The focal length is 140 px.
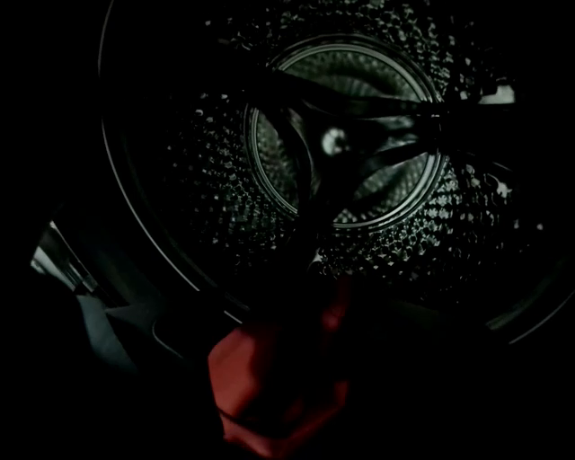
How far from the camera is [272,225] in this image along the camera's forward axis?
1.377ft

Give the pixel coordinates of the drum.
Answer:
(341, 135)

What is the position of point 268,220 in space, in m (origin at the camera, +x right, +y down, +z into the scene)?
(-0.056, -0.022, 0.416)

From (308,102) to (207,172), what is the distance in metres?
0.293

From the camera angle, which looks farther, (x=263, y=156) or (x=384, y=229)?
(x=263, y=156)

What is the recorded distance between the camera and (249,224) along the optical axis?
14.31 inches

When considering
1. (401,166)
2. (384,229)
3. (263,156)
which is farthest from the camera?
(263,156)

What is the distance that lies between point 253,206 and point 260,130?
0.230 metres

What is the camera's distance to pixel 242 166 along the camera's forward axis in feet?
1.218

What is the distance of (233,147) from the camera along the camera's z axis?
0.326 meters

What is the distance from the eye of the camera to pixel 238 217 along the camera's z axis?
34.4cm

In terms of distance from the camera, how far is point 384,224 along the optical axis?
1.072 feet

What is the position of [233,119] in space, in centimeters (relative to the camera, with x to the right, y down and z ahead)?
(-13.8, -28.3, 28.4)

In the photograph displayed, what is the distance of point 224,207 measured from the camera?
318mm

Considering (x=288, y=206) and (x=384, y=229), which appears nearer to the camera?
(x=384, y=229)

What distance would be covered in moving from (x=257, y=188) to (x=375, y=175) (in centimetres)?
34.1

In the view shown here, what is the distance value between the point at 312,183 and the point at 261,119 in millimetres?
239

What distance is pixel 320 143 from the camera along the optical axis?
12.71 inches
